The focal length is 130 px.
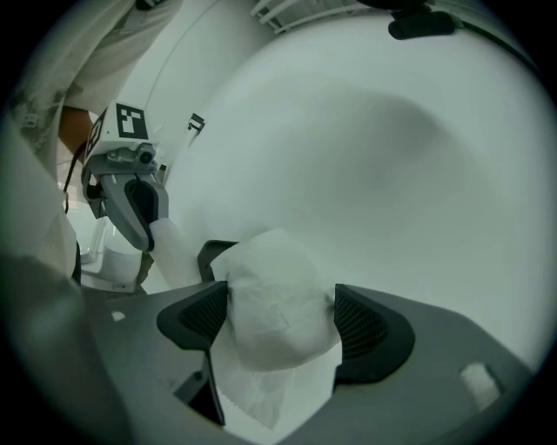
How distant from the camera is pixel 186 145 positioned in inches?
34.62

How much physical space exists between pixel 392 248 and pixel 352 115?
20.6 cm

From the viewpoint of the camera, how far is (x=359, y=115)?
0.515ft

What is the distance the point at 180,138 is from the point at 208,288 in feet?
5.303

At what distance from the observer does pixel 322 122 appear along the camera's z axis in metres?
0.192

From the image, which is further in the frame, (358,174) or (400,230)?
(358,174)

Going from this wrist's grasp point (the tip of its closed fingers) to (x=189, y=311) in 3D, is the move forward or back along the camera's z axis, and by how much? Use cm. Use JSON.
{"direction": "back", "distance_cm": 6.2}

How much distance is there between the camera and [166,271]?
0.114 m

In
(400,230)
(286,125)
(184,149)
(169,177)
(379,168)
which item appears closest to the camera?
(400,230)

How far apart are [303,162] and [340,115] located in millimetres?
109

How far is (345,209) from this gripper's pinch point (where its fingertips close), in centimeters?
11.7

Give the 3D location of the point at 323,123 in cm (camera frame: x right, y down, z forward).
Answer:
(7.5, -16.6, 19.1)

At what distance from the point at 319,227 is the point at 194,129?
4.305 ft

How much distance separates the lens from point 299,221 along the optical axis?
181 millimetres

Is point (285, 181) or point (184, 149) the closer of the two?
point (285, 181)

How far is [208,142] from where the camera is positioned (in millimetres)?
520

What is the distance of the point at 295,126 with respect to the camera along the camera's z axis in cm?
22.5

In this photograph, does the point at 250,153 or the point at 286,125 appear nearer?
the point at 286,125

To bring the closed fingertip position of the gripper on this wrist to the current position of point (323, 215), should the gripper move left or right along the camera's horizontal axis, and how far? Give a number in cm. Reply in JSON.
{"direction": "right", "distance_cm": 6.3}

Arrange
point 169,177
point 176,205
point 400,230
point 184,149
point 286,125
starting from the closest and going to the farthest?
point 400,230
point 286,125
point 176,205
point 184,149
point 169,177

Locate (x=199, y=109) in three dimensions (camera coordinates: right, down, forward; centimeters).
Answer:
(-78.8, -110.1, 94.9)

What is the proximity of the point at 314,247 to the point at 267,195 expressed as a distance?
120 millimetres

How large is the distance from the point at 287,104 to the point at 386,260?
0.365 metres

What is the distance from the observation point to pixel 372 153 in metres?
0.140

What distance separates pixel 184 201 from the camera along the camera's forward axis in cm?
51.9

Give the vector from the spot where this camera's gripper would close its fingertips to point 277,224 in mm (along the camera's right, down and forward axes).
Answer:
(3, -46, 94)

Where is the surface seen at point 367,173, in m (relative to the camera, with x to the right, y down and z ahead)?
(0.110, -0.058, 0.141)
